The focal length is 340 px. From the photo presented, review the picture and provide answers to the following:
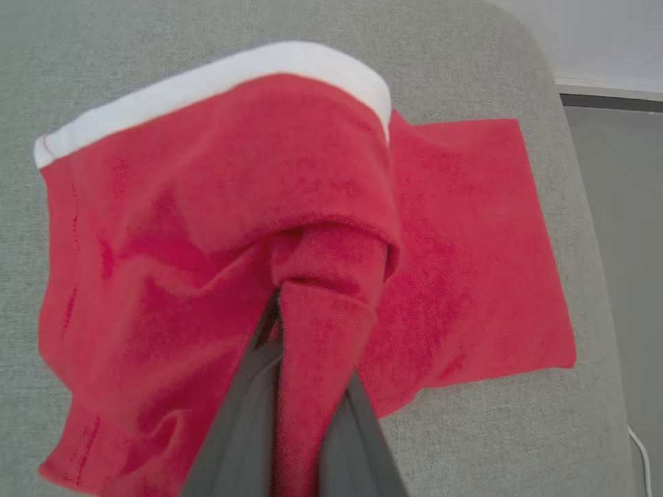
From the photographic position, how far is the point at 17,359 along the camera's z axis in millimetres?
167

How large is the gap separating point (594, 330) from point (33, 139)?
0.38m

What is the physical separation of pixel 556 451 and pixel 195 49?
1.164ft

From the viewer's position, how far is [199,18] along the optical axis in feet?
0.77

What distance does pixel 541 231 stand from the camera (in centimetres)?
23.6

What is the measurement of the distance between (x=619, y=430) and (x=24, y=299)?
374 millimetres

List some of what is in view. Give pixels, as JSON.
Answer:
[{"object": "garment", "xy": [171, 262]}]

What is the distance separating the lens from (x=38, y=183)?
186mm

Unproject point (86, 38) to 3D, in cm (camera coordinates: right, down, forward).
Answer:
(-17.0, -14.7, 21.8)

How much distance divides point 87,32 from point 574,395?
411 millimetres

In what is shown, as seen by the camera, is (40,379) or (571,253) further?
(571,253)

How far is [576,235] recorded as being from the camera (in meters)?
0.25

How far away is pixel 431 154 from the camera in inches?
9.05

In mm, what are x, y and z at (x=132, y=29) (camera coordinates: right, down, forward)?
(-140, -155, 224)

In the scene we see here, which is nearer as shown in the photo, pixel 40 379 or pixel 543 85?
pixel 40 379

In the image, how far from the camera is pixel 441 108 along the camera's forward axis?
0.799 ft

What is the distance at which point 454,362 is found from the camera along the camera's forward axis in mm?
207
